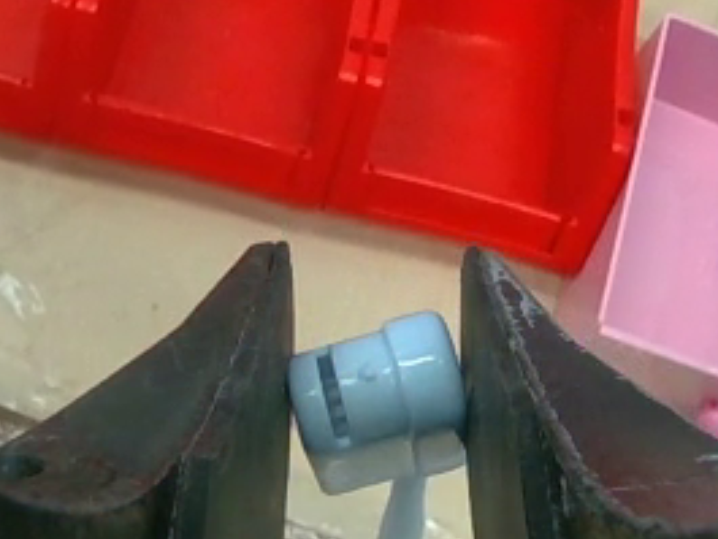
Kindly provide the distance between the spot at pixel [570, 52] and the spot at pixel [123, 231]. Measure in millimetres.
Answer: 242 millimetres.
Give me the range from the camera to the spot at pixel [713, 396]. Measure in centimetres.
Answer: 46.1 centimetres.
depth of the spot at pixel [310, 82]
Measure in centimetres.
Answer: 52.1 centimetres.
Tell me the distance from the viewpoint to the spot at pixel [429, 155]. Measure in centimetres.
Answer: 52.3 centimetres.
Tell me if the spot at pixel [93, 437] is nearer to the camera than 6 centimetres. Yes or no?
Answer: No.
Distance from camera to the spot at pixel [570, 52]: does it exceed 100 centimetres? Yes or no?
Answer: No.
